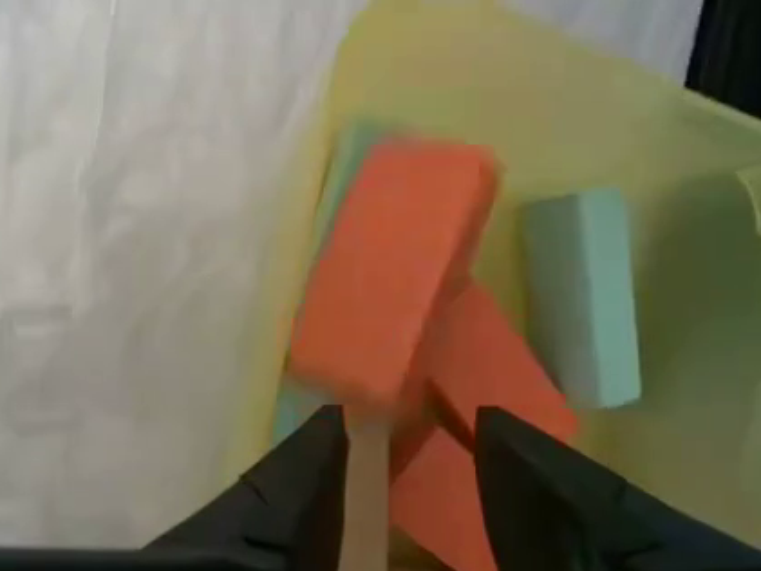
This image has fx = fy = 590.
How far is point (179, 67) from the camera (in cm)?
16.1
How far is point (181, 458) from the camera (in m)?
0.178
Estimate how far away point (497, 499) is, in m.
0.088
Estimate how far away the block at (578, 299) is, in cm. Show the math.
Real size: about 3.1 cm
Opposite edges: (528, 303), (632, 295)
Apparent size = sqrt((632 - 528)^2 + (303 - 295)^2) = 104 px
Distance from the camera = focal length * real size / apparent size = 590 * 3.1 / 104 = 17.6 cm
